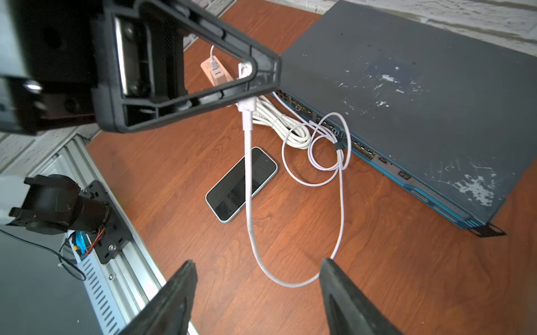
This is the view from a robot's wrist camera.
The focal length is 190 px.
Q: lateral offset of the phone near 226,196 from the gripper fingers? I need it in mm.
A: About 68 millimetres left.
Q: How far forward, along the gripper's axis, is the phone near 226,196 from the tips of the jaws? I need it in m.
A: Around 0.243 metres to go.
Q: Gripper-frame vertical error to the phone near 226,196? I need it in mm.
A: You'd move 129 millimetres down.
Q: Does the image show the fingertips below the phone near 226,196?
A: Yes.
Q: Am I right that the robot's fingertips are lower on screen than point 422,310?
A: No.
